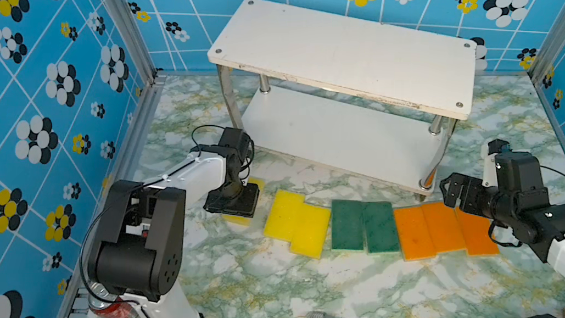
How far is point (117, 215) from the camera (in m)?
0.493
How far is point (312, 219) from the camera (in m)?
0.923
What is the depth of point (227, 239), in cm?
91.0
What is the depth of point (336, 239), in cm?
88.6
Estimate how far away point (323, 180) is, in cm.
99.7
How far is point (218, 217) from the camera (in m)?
0.944
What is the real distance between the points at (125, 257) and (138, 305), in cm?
9.4
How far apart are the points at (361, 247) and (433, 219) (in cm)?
17.8
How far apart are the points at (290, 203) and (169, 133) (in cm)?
39.9
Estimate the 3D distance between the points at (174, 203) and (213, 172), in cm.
18.5
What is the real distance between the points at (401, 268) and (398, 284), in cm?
3.4
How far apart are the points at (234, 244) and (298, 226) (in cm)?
14.9
